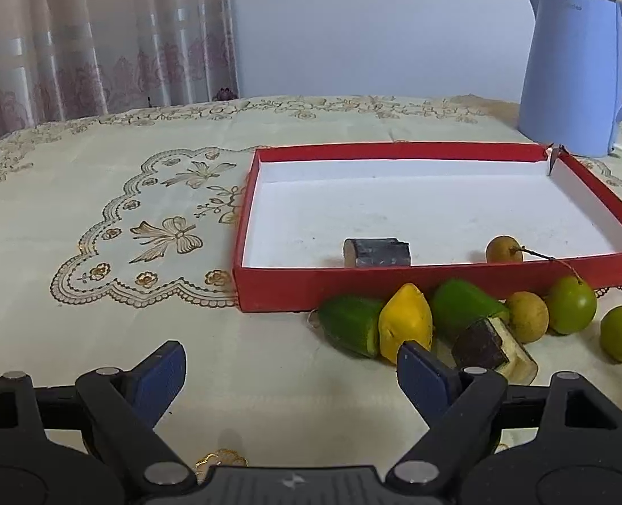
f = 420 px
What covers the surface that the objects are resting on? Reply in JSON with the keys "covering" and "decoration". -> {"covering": "cream tablecloth", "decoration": "embroidered flowers and bows"}
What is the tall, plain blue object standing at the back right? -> A blue pitcher or jug
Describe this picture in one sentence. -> A black gripper reaches toward a shallow red-rimmed box with a white inside, with green, yellow and brown fruit-like items and dark-skinned cut pieces in and in front of it.
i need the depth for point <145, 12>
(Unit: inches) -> 39.4
